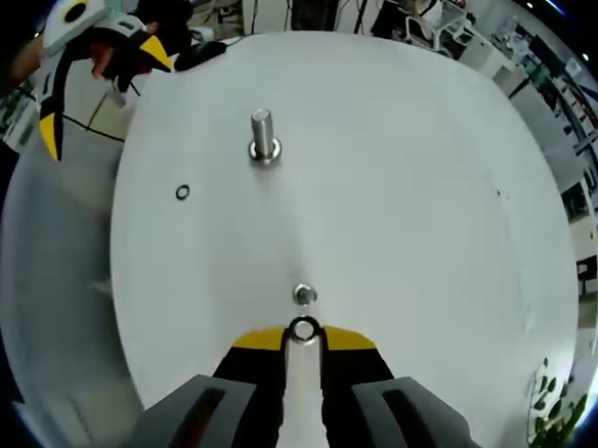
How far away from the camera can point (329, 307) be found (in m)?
0.187

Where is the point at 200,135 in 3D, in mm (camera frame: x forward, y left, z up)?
(240, 125, 114)

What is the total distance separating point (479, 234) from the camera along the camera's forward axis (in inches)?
8.82

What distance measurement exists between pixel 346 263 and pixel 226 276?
0.374 ft

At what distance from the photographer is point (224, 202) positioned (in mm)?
214

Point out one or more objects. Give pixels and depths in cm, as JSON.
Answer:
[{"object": "washer", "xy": [295, 330], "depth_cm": 12.0}]

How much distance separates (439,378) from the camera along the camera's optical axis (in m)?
0.164

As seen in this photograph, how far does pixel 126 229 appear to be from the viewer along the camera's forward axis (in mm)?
197

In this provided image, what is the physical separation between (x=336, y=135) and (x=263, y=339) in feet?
0.779

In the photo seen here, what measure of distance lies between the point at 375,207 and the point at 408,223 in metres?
0.043

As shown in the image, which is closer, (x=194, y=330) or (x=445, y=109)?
(x=194, y=330)

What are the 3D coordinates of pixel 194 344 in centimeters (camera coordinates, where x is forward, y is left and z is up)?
(16.7, 10.0, -11.4)

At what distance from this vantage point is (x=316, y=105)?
0.872ft

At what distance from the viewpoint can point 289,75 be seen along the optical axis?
28.8 centimetres

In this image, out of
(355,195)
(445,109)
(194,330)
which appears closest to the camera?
(194,330)

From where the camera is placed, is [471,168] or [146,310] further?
[471,168]

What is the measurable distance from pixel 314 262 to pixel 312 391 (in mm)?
128

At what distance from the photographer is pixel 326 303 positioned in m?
0.189
